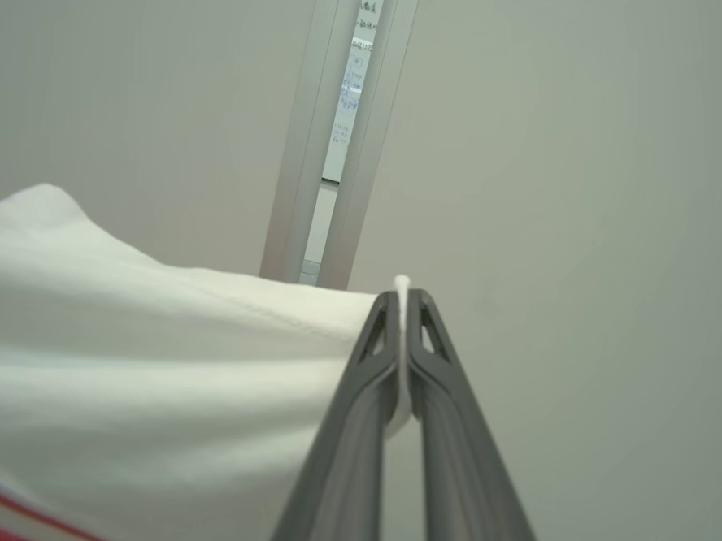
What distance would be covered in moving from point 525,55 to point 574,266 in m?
0.224

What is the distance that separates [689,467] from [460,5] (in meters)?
0.579

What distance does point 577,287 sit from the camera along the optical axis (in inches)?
16.59

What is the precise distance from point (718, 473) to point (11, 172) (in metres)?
0.860

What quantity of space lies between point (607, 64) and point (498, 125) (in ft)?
0.418

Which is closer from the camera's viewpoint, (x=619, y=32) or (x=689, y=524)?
(x=619, y=32)

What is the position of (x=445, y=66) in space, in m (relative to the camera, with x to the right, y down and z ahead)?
(0.085, -0.204, 0.393)

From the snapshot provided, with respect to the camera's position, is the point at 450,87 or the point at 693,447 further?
the point at 693,447

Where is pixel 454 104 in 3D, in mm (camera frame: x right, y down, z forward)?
(94, -168, 399)

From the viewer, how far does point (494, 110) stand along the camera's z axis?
0.398 m

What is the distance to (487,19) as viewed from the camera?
385 millimetres

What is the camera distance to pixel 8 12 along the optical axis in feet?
1.316

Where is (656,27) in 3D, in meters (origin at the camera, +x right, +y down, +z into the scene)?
(0.299, -0.247, 0.376)

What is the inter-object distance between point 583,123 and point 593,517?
45.2 cm

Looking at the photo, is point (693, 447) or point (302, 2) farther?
point (693, 447)

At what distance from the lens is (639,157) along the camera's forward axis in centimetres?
39.8

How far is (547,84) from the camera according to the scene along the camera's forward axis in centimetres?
39.1

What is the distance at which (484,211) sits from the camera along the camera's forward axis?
413mm

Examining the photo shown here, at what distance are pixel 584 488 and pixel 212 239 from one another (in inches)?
19.95

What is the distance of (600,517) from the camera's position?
45.1cm

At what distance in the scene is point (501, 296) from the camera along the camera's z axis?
16.73 inches
